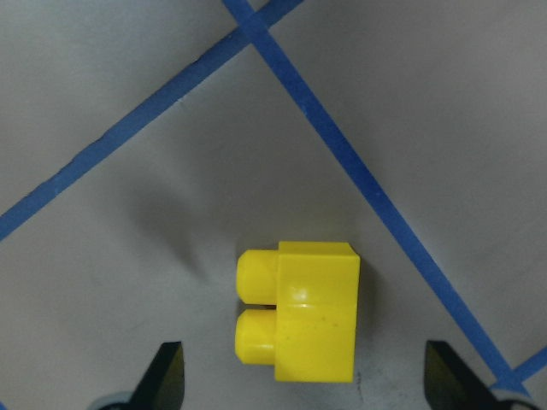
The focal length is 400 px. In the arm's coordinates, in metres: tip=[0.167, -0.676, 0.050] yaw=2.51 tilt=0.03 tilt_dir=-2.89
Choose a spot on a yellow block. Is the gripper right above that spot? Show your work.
Yellow block: pixel (304, 337)
Spot straight below the gripper: (301, 323)
Offset right in the picture: about 0.001 m
Offset up in the picture: about -0.007 m
Picture right, in the arm's axes = (cos(yaw), sin(yaw)) = (cos(2.51), sin(2.51)) = (-0.807, 0.590)
Picture up, in the arm's axes = (-sin(yaw), cos(yaw)) = (-0.590, -0.807)
Move = offset right * picture right + offset up * picture up = 0.001 * (-0.807, 0.590) + (-0.007) * (-0.590, -0.807) = (0.003, 0.006) m
New position = tip + move = (0.167, -0.676) + (0.003, 0.006) = (0.170, -0.670) m
Length of the move = sqrt(0.003^2 + 0.006^2) = 0.007 m
Lined up (within 0.02 m)? 0.007 < 0.02, so yes
